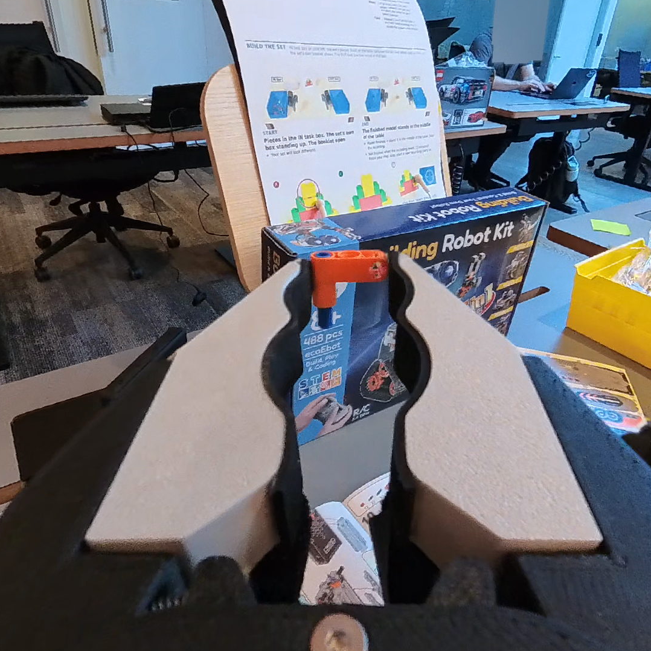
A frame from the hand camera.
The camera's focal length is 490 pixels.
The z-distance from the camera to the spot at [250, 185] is 0.47 metres.
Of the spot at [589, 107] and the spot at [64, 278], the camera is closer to the spot at [64, 278].
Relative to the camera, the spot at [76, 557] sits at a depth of 0.07 metres.
